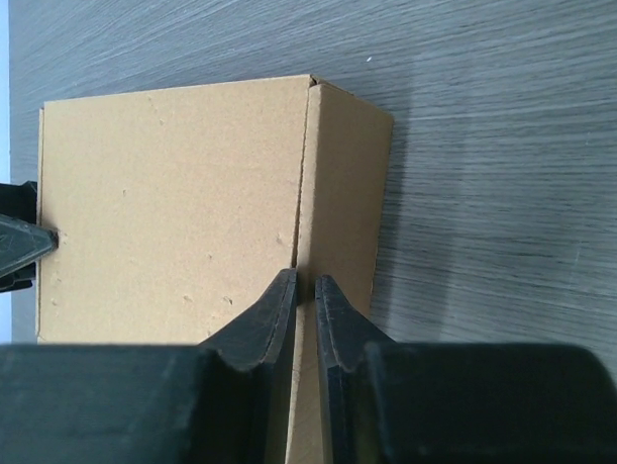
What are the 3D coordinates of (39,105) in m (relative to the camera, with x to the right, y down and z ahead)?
(-0.362, -0.170, 0.533)

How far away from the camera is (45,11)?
1.657 feet

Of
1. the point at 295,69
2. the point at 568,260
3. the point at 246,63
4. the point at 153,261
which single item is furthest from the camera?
the point at 246,63

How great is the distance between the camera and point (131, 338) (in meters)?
0.224

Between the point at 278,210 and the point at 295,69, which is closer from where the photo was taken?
the point at 278,210

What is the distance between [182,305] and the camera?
192 mm

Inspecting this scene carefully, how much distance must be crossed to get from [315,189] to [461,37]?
0.095 m

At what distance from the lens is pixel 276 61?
239 mm

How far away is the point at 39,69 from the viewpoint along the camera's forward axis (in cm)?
52.9

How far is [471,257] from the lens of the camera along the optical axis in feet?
0.542

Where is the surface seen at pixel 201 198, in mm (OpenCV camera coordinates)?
(-48, -15, 180)

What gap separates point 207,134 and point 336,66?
0.269ft

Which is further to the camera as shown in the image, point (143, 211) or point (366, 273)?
point (143, 211)

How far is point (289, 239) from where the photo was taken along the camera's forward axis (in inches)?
5.86

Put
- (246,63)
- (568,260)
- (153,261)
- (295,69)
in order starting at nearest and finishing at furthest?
(568,260) → (153,261) → (295,69) → (246,63)

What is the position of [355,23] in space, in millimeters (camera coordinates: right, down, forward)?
(24, -106, 201)

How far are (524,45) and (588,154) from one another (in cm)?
4.9

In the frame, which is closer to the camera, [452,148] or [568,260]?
[568,260]

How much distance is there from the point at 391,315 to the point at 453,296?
0.033 m

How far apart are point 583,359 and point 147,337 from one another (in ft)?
0.707

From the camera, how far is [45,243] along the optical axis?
27.8 centimetres

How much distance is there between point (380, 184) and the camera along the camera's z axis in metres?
0.186

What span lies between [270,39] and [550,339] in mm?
218
